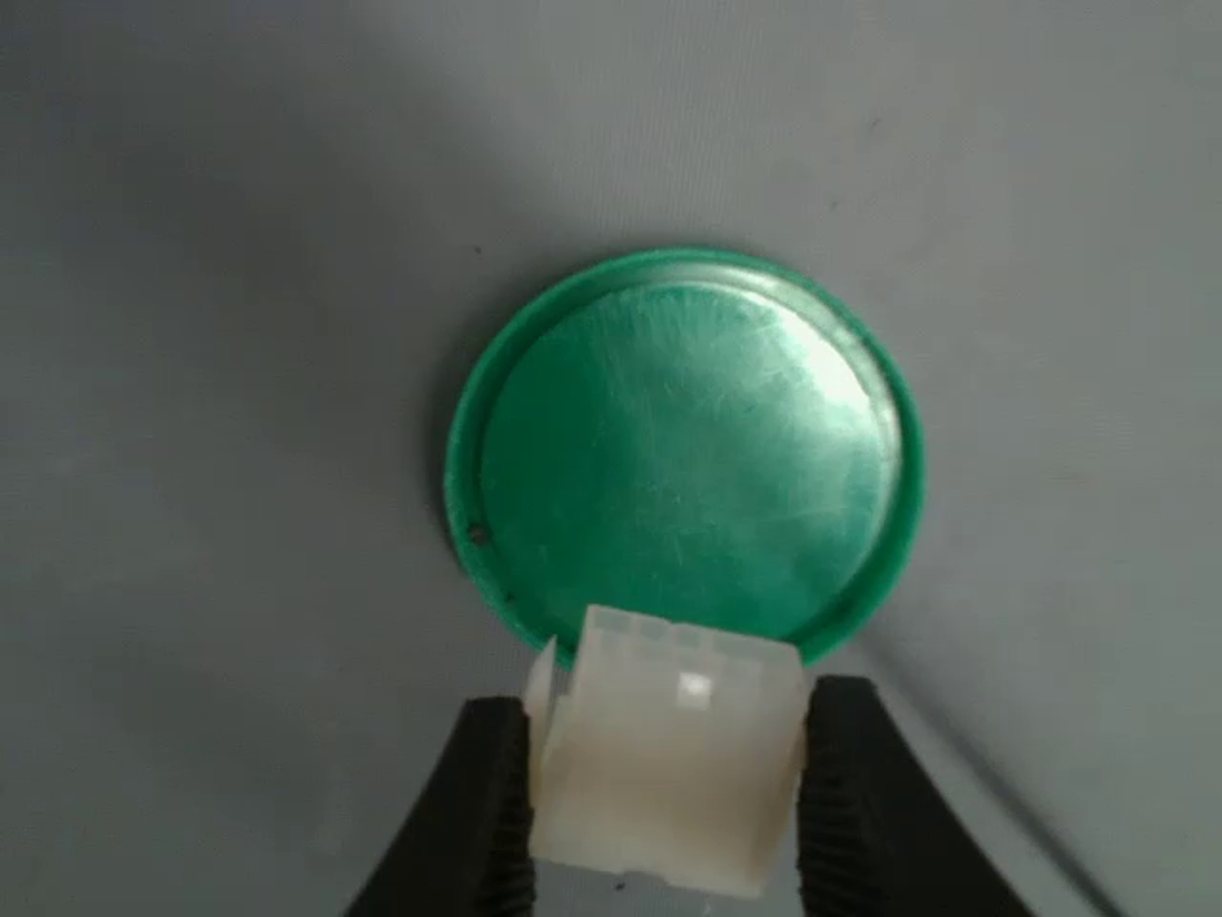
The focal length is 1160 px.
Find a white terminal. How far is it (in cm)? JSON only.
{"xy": [663, 768], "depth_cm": 11.7}
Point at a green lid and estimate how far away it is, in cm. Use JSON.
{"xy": [688, 455], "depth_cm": 21.4}
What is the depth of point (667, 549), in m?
0.22
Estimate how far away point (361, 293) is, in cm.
20.6
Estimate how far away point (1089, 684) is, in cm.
23.5
